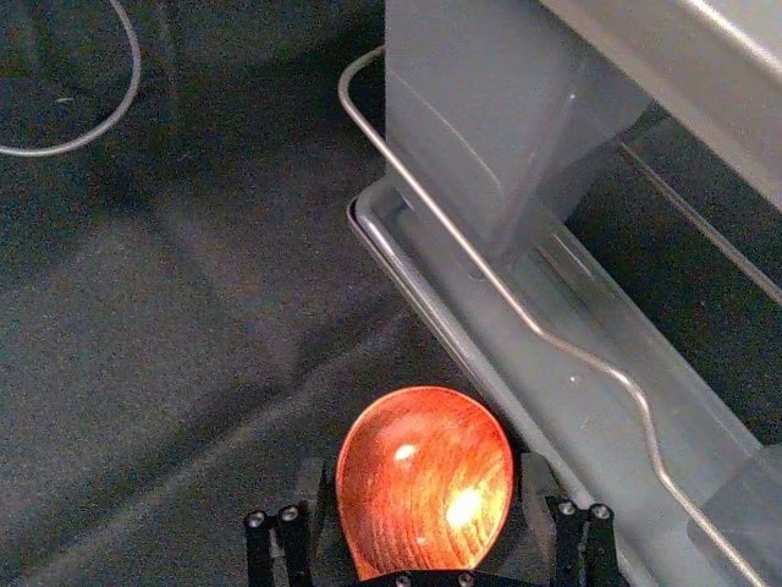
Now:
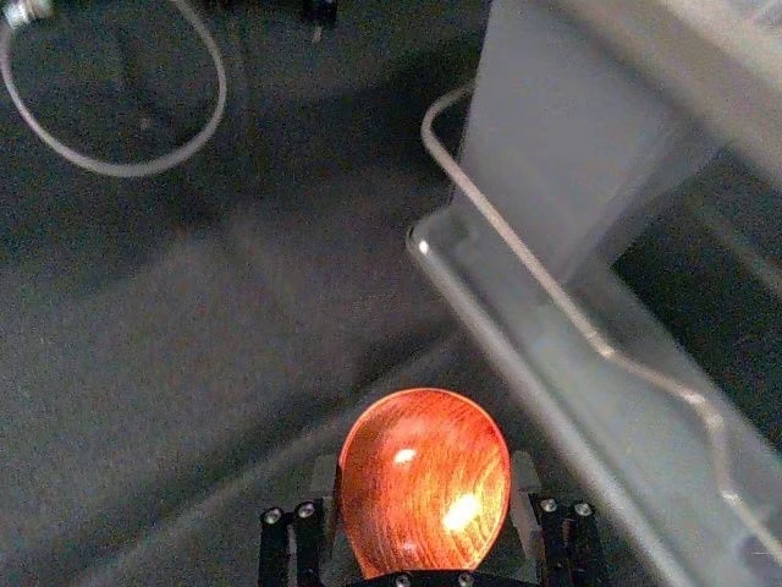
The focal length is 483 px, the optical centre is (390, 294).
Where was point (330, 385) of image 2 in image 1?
[270, 372]
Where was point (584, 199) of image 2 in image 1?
[508, 160]
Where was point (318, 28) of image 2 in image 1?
out of view
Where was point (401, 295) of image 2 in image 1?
[344, 272]
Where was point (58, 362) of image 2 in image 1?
out of view
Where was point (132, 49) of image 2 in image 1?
[44, 13]
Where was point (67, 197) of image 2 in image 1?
out of view
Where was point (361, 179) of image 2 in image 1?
[300, 149]
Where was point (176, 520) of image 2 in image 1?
[108, 523]
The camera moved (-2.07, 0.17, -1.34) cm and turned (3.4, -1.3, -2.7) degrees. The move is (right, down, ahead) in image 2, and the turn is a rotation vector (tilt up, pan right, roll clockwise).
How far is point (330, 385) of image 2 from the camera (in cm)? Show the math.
In image 1: (270, 372)
Lens distortion: small
Corrected for the turn = (270, 372) rotated by (-3.4, 1.3, 2.7) degrees = (276, 396)
Shift in x = 276 - 330 = -54 px
Pixels from centre = 276 - 390 = -114 px
Depth = (focal length * move right - pixels from centre * move ahead) / shift = (483 * (-2.07) - (-114) * (-1.34)) / (-54) = (-999.81 - 152.76) / (-54) = -1152.57 / (-54) = 21.3 cm
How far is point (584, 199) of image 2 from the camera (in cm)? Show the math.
In image 1: (508, 160)
Lens distortion: small
Corrected for the turn = (508, 160) rotated by (-3.4, 1.3, 2.7) degrees = (523, 196)
Shift in x = 523 - 584 = -61 px
Pixels from centre = 523 - 390 = 133 px
Depth = (focal length * move right - pixels from centre * move ahead) / shift = (483 * (-2.07) - 133 * (-1.34)) / (-61) = (-999.81 - (-178.22)) / (-61) = -821.59 / (-61) = 13.5 cm
